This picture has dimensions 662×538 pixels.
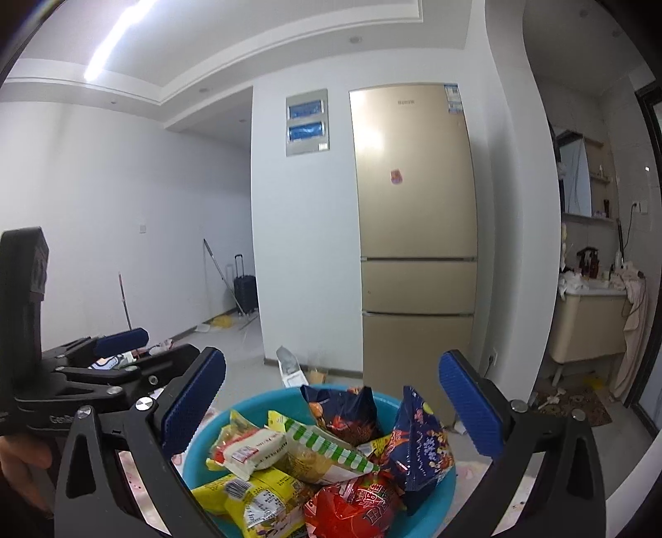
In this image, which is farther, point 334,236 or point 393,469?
point 334,236

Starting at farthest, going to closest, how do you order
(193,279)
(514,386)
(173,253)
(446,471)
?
1. (193,279)
2. (173,253)
3. (514,386)
4. (446,471)

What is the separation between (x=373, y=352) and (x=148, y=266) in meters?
2.297

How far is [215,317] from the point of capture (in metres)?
3.053

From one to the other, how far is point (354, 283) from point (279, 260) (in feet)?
1.899

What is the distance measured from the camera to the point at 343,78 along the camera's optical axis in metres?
1.414

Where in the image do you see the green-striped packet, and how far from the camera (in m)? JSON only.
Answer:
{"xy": [324, 450], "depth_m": 0.221}

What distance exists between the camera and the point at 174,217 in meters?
2.375

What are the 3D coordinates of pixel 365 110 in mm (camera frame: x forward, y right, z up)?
(973, 161, 751)

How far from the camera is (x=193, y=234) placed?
2656mm

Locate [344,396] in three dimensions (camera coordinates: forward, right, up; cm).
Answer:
(34.0, 2.0, -17.5)

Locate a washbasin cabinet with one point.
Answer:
(591, 326)

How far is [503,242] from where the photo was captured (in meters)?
1.176

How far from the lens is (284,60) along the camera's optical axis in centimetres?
140.9

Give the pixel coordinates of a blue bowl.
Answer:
[435,504]

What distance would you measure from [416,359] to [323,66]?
2.040 m

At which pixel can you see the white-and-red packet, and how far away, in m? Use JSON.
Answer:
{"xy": [252, 448], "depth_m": 0.228}

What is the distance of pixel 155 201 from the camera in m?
2.110

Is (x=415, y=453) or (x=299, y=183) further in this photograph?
(x=299, y=183)

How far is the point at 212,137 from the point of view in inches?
105.64

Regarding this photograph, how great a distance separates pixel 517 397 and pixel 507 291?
2.059 feet
